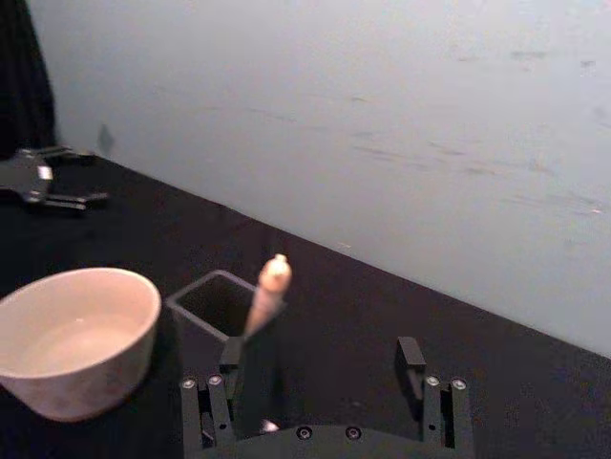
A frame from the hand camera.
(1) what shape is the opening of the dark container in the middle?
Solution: roughly square
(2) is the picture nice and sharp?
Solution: no, it's a bit soft and grainy, with blurry details.
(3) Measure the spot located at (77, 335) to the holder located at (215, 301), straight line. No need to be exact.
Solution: Approx. 7 in.
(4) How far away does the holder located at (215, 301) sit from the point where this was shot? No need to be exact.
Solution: Approx. 11 in.
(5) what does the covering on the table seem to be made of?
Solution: it looks like it's made of dark fabric.
